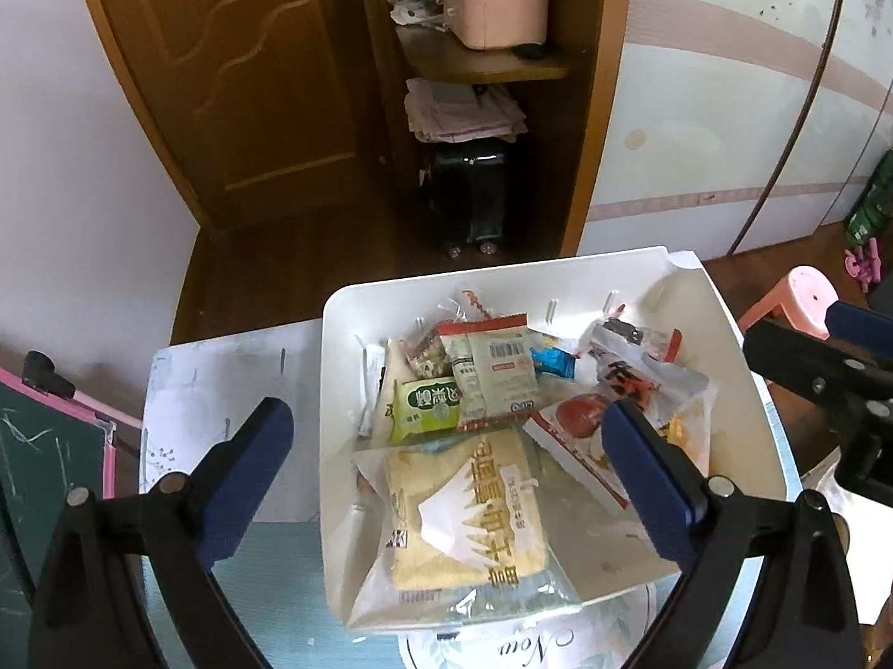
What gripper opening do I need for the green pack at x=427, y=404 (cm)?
Approx. 5.1 cm.

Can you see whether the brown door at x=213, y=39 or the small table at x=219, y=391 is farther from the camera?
The brown door.

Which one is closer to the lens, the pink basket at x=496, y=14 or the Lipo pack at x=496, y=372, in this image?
The Lipo pack.

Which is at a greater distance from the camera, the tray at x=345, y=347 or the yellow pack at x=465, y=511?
The tray.

